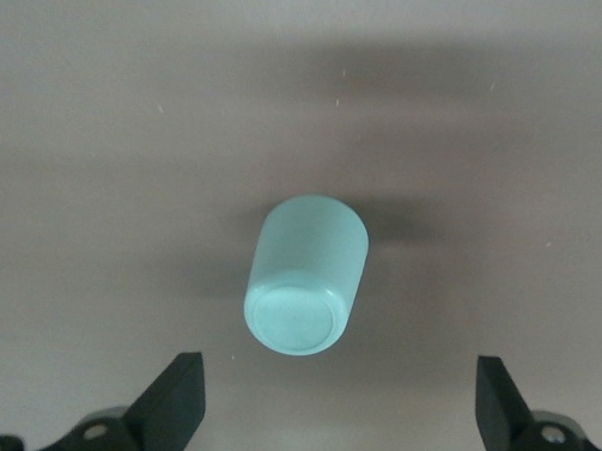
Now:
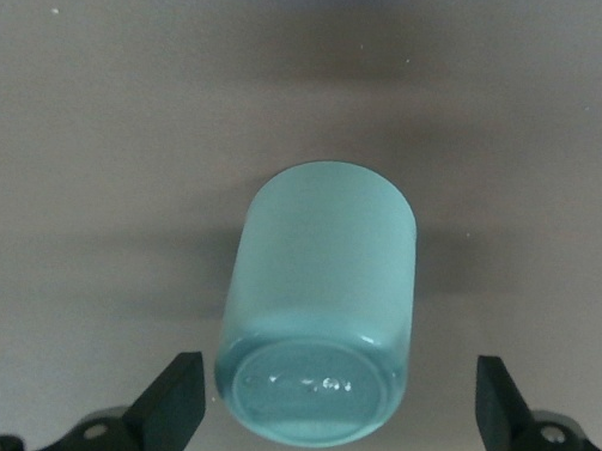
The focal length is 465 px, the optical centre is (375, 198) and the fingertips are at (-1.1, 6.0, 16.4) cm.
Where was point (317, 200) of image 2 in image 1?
[306, 219]
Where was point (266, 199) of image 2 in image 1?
[274, 217]
